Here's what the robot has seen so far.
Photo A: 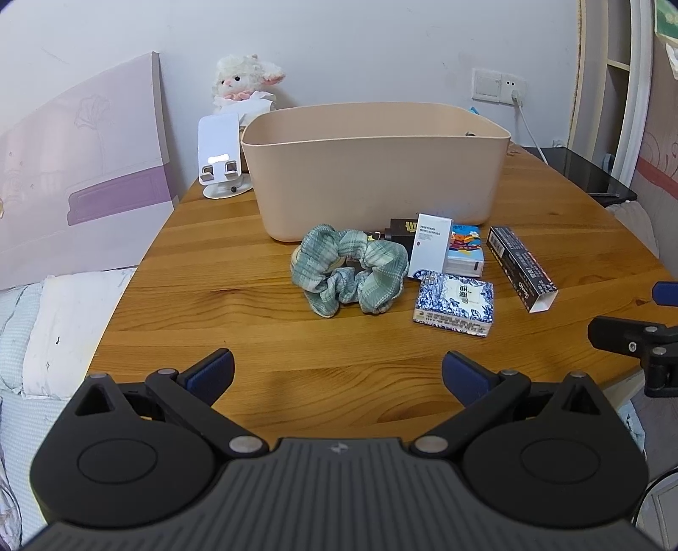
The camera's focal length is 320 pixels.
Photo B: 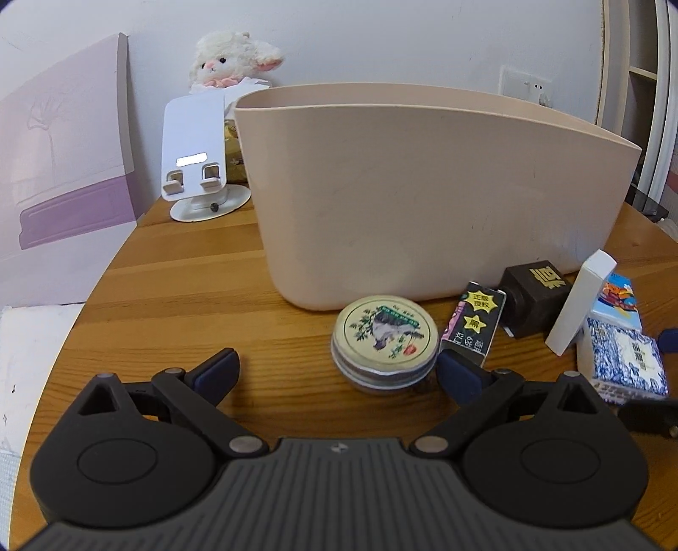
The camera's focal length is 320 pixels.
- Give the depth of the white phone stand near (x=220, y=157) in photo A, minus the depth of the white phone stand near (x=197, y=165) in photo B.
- 0.161 metres
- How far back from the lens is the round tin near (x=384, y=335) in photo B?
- About 0.150 metres
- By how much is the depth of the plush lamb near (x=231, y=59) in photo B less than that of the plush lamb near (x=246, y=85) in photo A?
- 0.160 metres
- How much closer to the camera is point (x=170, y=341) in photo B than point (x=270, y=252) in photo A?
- 0.168 metres
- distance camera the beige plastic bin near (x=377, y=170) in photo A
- About 0.288 metres
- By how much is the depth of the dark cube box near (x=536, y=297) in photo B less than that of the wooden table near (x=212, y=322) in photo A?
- 0.115 metres
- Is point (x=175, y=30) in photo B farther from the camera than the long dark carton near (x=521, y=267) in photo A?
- Yes
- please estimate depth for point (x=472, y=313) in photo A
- About 0.231 metres
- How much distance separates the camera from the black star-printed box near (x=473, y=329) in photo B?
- About 0.149 metres
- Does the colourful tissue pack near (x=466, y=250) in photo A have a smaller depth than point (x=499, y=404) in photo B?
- No
